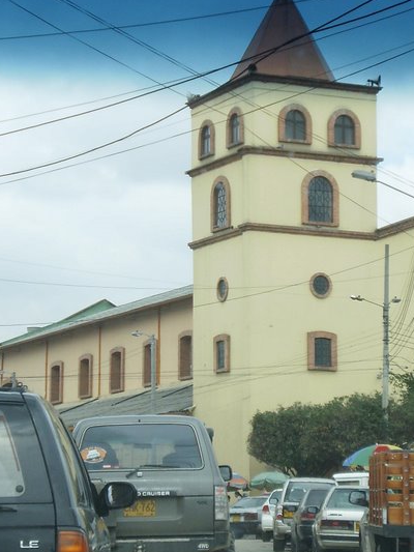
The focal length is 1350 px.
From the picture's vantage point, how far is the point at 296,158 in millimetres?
23361

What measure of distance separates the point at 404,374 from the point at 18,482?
4781cm

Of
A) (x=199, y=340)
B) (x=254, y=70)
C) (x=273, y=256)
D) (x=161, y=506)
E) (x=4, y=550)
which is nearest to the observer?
(x=4, y=550)

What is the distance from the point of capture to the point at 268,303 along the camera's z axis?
55195mm

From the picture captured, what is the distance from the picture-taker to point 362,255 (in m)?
36.6

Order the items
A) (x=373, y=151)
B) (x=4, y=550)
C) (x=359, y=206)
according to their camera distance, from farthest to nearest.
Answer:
(x=359, y=206) > (x=373, y=151) > (x=4, y=550)

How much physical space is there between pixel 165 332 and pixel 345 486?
1114 inches

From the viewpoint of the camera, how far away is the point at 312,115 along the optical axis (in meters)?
12.6

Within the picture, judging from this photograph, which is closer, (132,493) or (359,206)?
(132,493)

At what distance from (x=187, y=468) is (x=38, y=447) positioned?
7471 millimetres

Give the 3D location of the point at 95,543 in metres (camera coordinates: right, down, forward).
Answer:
(-0.51, 1.22, 6.20)

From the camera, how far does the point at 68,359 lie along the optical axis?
1627 inches

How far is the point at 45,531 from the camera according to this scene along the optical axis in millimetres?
5625

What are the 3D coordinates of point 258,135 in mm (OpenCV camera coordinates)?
(601, -1652, 15794)

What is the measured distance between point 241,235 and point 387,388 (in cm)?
1027

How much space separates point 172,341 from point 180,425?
40.1 m

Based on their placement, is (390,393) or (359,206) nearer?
(359,206)

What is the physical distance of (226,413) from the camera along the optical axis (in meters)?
60.5

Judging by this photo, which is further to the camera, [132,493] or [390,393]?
[390,393]

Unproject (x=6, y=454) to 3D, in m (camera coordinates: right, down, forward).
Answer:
(-0.87, 0.77, 5.87)

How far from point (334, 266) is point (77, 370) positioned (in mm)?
8655

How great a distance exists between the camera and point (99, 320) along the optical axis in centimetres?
4475

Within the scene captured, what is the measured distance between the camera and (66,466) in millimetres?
6016
